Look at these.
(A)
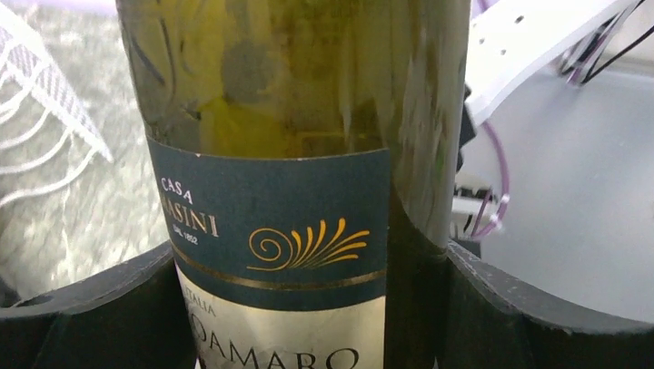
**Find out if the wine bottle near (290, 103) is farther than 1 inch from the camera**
yes

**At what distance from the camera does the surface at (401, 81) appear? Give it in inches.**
approximately 2.6 inches

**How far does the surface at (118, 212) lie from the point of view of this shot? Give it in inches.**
approximately 15.0 inches

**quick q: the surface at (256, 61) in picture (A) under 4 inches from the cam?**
yes

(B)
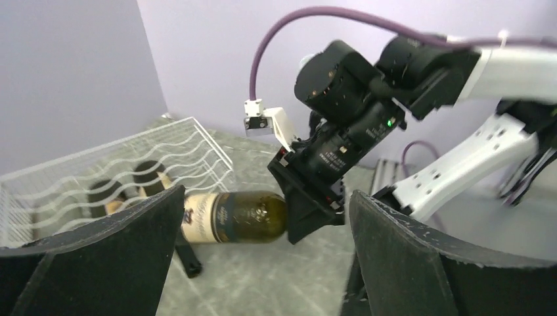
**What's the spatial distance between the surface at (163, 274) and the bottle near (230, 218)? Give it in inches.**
approximately 9.8 inches

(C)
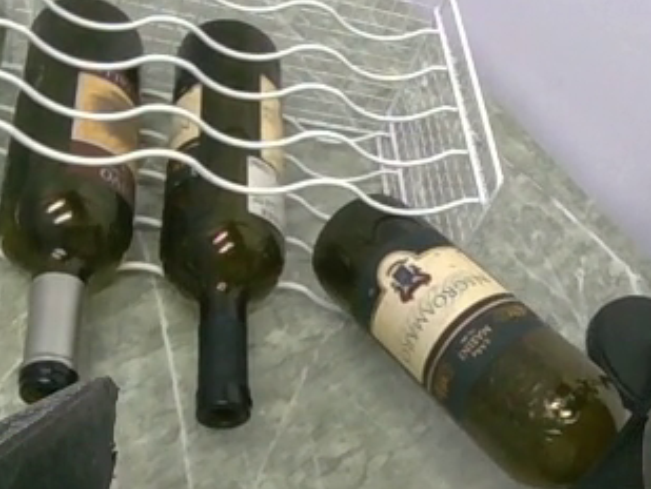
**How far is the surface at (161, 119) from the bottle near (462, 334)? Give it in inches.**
approximately 11.0 inches

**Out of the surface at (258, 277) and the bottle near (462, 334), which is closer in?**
the bottle near (462, 334)

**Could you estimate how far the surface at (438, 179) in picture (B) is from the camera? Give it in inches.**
approximately 16.9 inches

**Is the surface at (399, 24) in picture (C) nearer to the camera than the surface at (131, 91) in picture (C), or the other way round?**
the surface at (131, 91) in picture (C)

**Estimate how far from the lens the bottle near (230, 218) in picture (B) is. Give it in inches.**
approximately 14.7 inches

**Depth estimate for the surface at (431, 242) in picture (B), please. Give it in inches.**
approximately 3.1 inches

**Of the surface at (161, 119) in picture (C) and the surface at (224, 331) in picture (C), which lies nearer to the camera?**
the surface at (224, 331) in picture (C)

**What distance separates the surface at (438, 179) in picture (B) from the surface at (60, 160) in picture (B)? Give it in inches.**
approximately 31.6 inches

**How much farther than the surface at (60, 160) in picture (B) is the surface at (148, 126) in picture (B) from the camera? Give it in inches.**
approximately 9.4 inches

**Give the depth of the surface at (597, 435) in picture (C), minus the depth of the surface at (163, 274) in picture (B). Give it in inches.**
12.1 inches

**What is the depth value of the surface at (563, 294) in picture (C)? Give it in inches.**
approximately 27.4 inches

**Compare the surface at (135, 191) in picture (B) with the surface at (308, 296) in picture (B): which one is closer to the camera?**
the surface at (308, 296) in picture (B)

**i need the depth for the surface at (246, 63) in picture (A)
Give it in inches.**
approximately 2.4 inches

